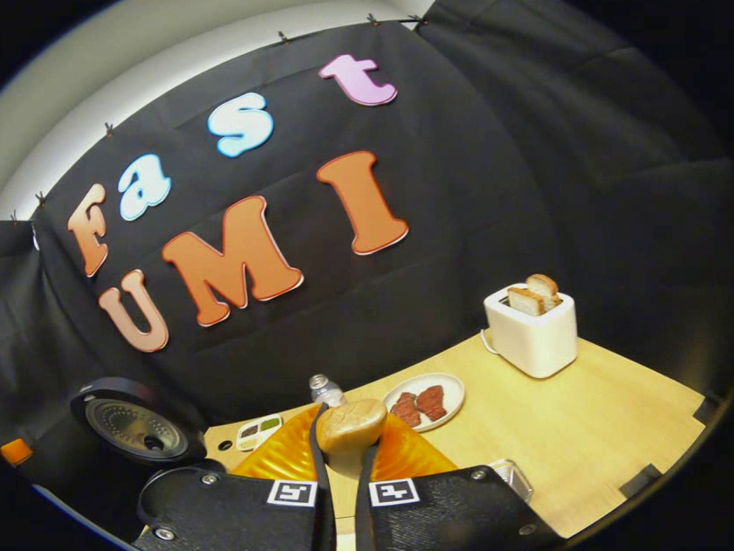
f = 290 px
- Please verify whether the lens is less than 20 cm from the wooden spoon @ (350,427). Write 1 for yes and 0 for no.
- 1
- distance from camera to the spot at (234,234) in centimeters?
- Estimated at 71.5 cm.
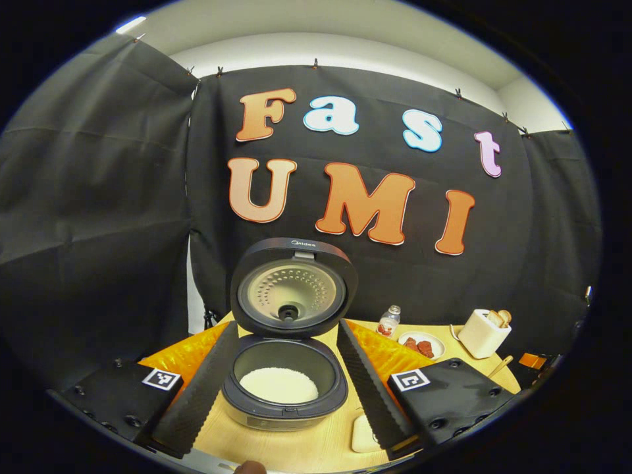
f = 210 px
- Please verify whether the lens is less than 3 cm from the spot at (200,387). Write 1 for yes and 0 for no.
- 0
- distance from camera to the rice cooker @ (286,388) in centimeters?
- Estimated at 34.8 cm.
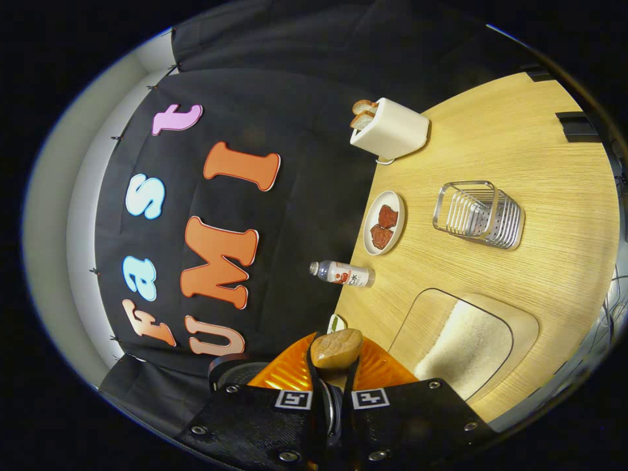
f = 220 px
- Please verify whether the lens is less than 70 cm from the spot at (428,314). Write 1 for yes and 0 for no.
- 1
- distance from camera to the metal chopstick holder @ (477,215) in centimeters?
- Estimated at 28.1 cm.
